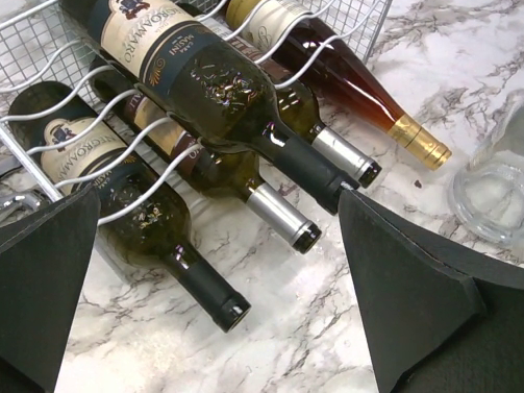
After mirroring the image horizontally, which of the two has the smaller x coordinate, the green wine bottle located at (188, 70) or the gold cap located at (405, 131)?
The gold cap.

Suppose the green wine bottle located at (188, 70) stays put and the gold cap located at (405, 131) is blown away from it. Would the gold cap located at (405, 131) drift to the right in the photo?
Yes.

Were the photo printed and hung upside down on a wall, which of the gold cap located at (405, 131) or the green wine bottle located at (188, 70) would be seen nearer the ceiling?
The gold cap.

If y counts upward from the bottom of the image, does max(y of the green wine bottle located at (188, 70), y of the gold cap located at (405, 131)) equal the y of the green wine bottle located at (188, 70)?
Yes.

